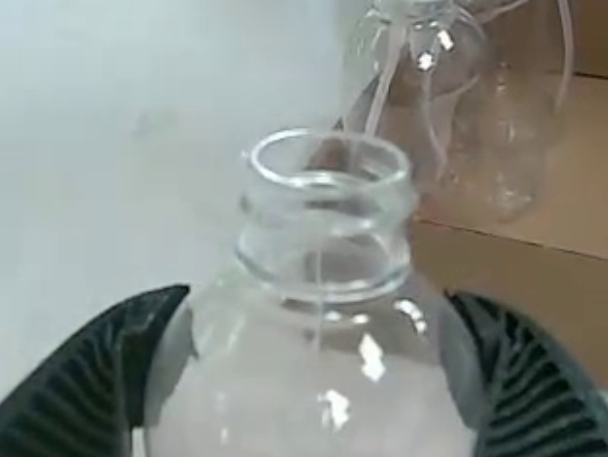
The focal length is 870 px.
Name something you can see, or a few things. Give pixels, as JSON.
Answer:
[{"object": "uncapped clear bottle", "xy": [307, 386]}]

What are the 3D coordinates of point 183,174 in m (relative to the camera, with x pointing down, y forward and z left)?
(-0.021, 0.340, 0.047)

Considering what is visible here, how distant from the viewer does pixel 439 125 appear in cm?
24.3

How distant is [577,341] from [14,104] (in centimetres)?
26.8

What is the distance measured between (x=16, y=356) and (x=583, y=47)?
241 millimetres

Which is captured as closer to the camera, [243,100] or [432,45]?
[432,45]

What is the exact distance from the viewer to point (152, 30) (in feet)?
1.39

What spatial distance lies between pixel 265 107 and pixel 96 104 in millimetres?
78

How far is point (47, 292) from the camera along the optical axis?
1.000ft

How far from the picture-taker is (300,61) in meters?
0.39

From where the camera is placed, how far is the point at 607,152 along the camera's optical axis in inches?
12.27

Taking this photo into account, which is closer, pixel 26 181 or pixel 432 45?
pixel 432 45

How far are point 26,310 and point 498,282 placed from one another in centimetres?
15.8

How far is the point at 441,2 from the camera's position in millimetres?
220

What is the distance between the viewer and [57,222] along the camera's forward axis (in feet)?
1.08

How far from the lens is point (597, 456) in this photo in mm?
92

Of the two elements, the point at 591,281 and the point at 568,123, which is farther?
the point at 568,123

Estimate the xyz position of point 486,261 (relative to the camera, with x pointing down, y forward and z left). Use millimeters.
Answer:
(9, 240, -50)
